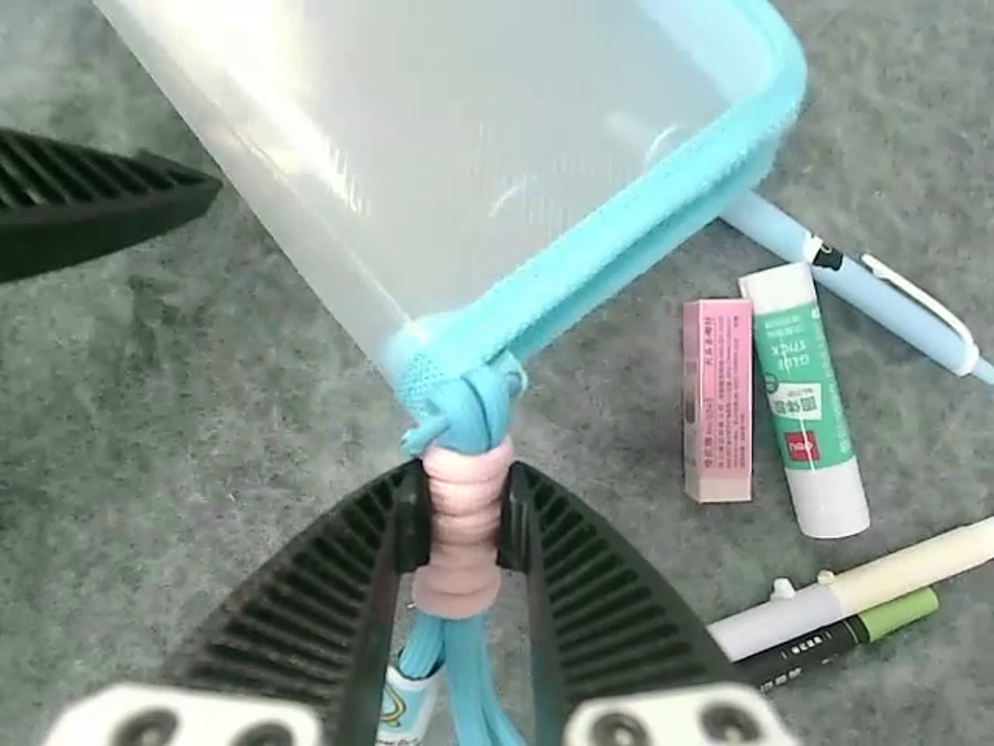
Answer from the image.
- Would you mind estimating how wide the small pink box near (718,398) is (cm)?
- Around 1.9 centimeters, I'd say.
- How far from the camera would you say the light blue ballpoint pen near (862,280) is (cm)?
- Maybe 21.3 centimeters.
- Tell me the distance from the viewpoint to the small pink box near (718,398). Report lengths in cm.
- About 20.2 centimeters.
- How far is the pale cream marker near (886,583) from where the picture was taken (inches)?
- That's 8.4 inches.
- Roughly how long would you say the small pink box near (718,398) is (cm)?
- I'd say 5.9 centimeters.
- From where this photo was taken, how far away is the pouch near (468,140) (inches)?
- I'd say 7.2 inches.
